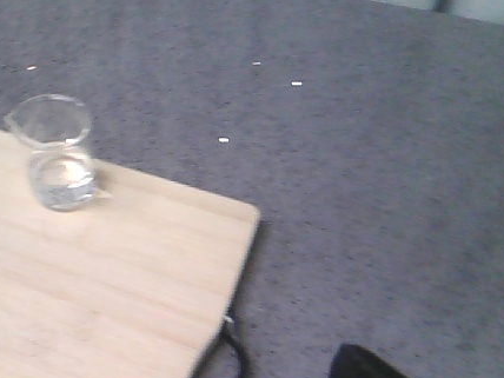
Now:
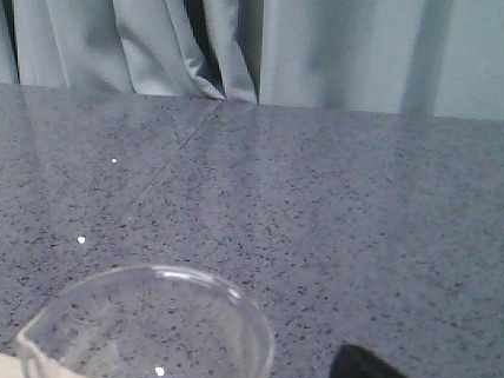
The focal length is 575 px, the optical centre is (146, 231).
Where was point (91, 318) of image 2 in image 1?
[34, 114]
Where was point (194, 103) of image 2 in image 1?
out of view
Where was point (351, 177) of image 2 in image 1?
[201, 27]
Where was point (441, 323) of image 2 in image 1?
[209, 119]
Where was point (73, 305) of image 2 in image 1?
[27, 109]
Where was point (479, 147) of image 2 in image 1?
[289, 7]
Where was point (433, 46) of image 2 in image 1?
out of view
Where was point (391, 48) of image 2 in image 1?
out of view
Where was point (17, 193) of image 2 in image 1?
out of view
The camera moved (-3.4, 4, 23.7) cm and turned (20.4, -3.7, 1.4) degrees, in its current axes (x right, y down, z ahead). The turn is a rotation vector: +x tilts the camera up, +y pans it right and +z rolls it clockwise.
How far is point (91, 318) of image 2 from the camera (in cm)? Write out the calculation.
Match in image 1: (34, 114)
Lens distortion: small
Without the rotation = (34, 114) rotated by (-20.4, 3.7, -1.4) degrees = (73, 323)
Shift in x = 73 - 91 = -18 px
Pixels from centre = 73 - 146 = -73 px
Depth = (focal length * move right - pixels from centre * move ahead) / shift = (575 * (-3.4) - (-73) * 23.7) / (-18) = (-1955 - (-1730.1)) / (-18) = -224.9 / (-18) = 12.5 cm
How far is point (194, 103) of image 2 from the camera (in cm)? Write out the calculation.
Match in image 1: out of view, so can't triangulate
Depth by eye ≈ 47.5 cm
